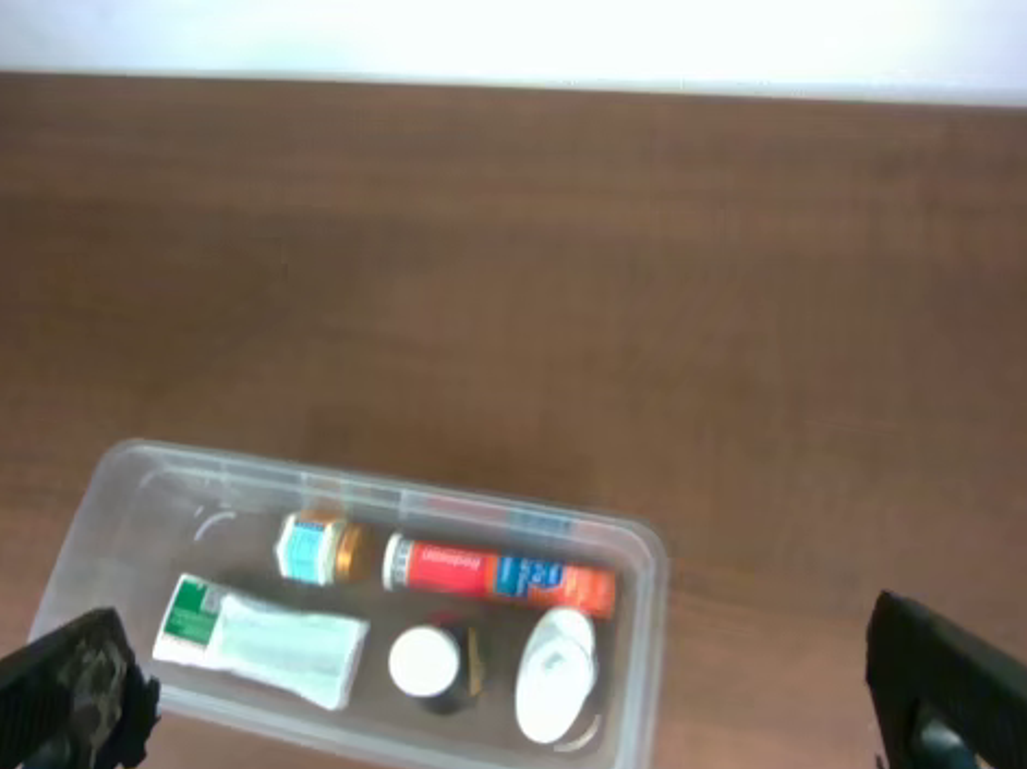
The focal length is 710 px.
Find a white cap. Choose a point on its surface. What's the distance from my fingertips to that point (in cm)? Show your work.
Where the fingertips would meet: pixel (467, 648), depth ≈ 9.5 cm
White cap: pixel (424, 656), depth ≈ 33.8 cm
Forward = object depth - fingertip depth = 33.8 - 9.5 = 24.3 cm
Right of the fingertips ≈ -2.1 cm
Down from the fingertips ≈ 9.3 cm
Distance = √(forward² + right² + down²) = √(24.3² + (-2.1)² + 9.3²) = 26.1 cm
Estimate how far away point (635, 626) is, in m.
0.427
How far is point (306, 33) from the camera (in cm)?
60.8
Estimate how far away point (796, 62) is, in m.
0.550
